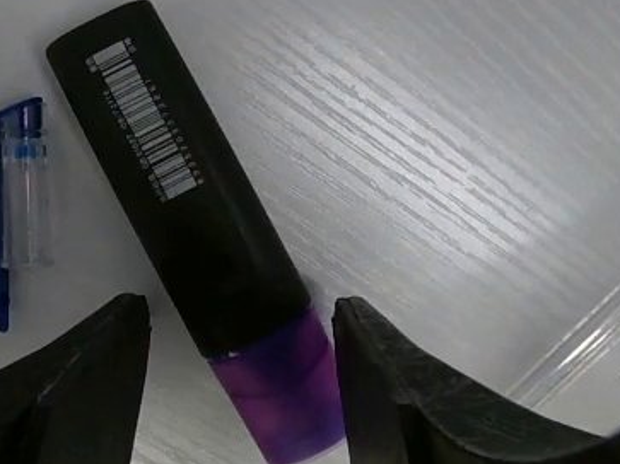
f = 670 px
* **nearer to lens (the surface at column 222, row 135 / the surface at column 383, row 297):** the surface at column 222, row 135
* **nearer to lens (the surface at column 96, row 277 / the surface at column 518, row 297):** the surface at column 96, row 277
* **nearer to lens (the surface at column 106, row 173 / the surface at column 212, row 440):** the surface at column 106, row 173
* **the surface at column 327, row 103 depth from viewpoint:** 15.1 cm
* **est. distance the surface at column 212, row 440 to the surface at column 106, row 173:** 6.9 cm
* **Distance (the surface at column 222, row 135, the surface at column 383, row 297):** 5.6 cm
